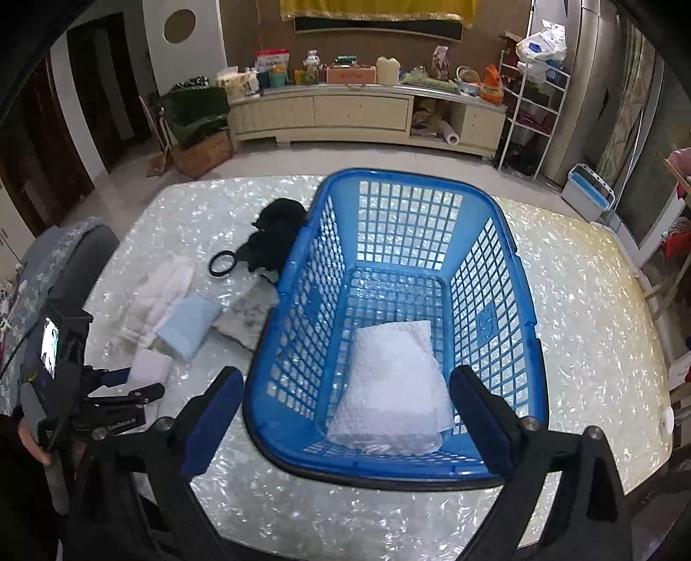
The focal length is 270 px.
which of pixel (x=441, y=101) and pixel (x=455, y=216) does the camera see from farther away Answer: Pixel (x=441, y=101).
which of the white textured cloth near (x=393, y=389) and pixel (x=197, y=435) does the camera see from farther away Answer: The white textured cloth near (x=393, y=389).
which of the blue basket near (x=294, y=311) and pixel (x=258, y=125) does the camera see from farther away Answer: Pixel (x=258, y=125).
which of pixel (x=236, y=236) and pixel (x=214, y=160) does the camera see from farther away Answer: Pixel (x=214, y=160).
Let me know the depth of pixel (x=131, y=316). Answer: 305 mm.
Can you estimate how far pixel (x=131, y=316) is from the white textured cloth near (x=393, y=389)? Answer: 385 mm.
